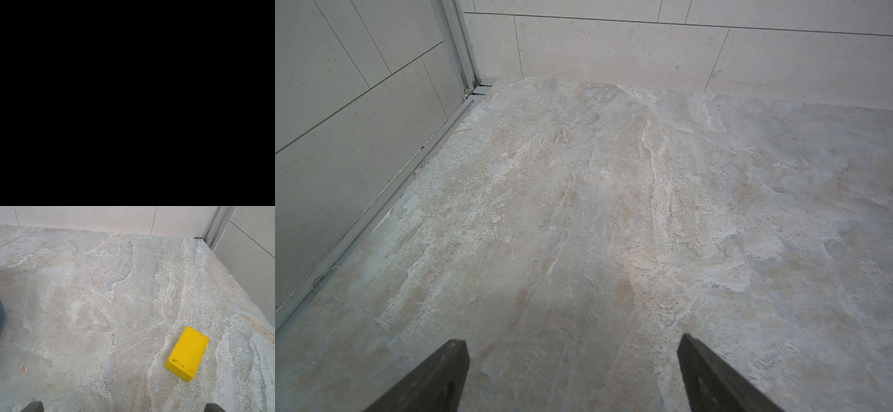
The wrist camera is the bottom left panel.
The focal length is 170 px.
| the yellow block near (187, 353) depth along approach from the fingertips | 92 mm |
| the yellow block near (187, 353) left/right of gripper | right |
